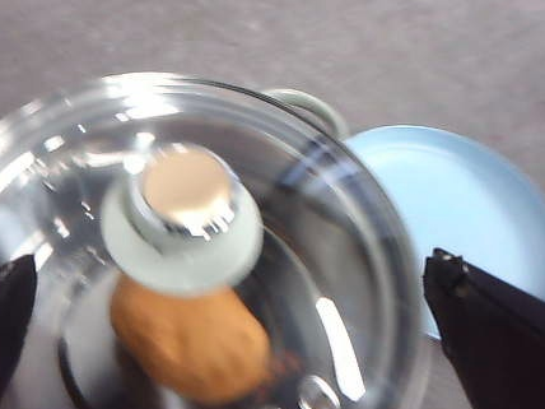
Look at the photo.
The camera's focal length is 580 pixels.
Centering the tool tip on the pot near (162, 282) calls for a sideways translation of 30 mm to the left.
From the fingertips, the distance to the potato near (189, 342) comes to 177 mm.
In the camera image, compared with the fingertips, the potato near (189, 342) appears lower.
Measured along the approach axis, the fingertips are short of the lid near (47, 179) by 185 mm.
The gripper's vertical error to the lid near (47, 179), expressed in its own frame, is 56 mm down.
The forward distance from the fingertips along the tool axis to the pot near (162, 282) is 95 mm.
